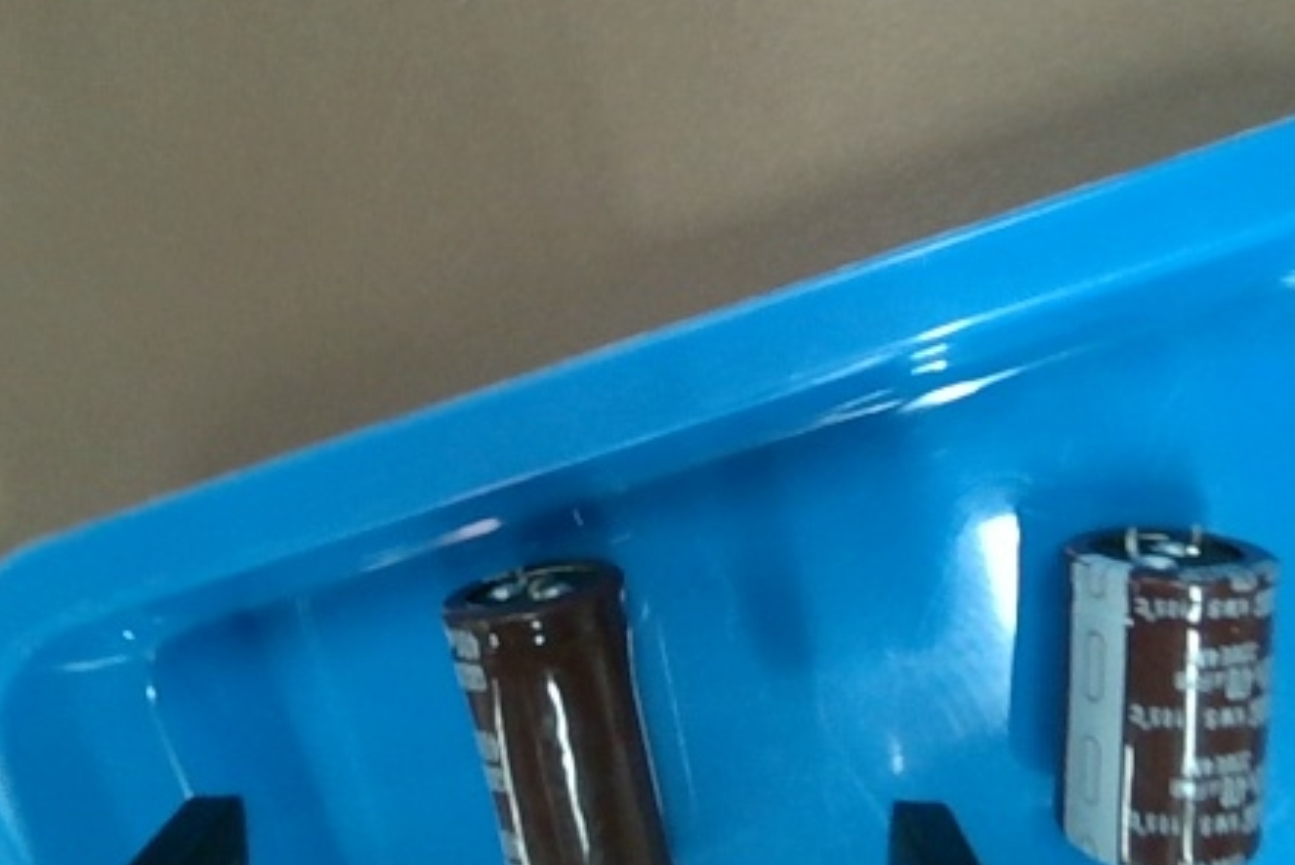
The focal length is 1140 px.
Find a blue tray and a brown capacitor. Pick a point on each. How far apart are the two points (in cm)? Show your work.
Blue tray: pixel (1284, 338), depth ≈ 17.7 cm
Brown capacitor: pixel (534, 631), depth ≈ 16.6 cm
Difference across the image ≈ 12.4 cm
Depth difference = 17.7 - 16.6 = 1.1 cm
Distance = √(difference across the image² + depth difference²) = √(12.4² + 1.1²) = 12.4 cm
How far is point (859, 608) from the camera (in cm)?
19.1
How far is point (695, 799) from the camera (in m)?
0.201
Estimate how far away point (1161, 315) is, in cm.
17.6
